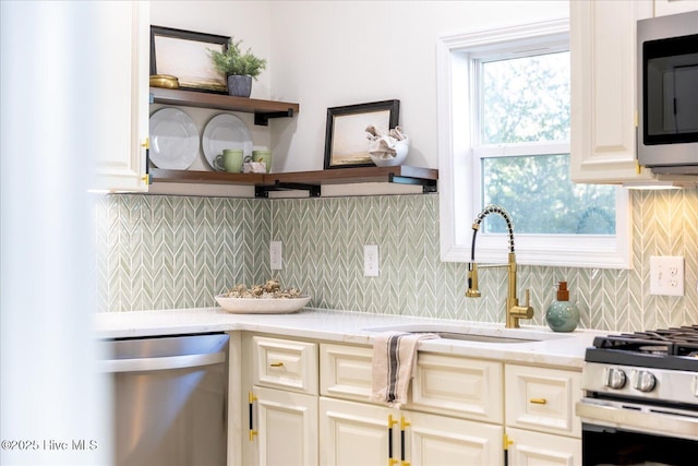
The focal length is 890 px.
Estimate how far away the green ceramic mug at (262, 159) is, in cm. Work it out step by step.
Edge pixels: (267, 149), (267, 173)
True span ≈ 10.7 cm
Apparent span = 173 − 149 = 24 px
Depth = focal length × true span ÷ apparent span = 890 × 10.7 ÷ 24 = 396.8 cm
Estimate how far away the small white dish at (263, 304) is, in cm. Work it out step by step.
Edge pixels: (215, 301), (309, 301)
True span ≈ 38.3 cm
Apparent span = 309 − 215 = 94 px
Depth = focal length × true span ÷ apparent span = 890 × 38.3 ÷ 94 = 362.6 cm
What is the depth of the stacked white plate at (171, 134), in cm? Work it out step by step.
Edge pixels: (174, 107), (174, 170)
True span ≈ 27.1 cm
Apparent span = 170 − 107 = 63 px
Depth = focal length × true span ÷ apparent span = 890 × 27.1 ÷ 63 = 382.8 cm
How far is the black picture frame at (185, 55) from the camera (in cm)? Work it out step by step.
Edge pixels: (150, 31), (230, 41)
True span ≈ 35.0 cm
Apparent span = √((230 − 150)² + (41 − 31)²) = 81 px
Depth = focal length × true span ÷ apparent span = 890 × 35.0 ÷ 81 = 384.6 cm
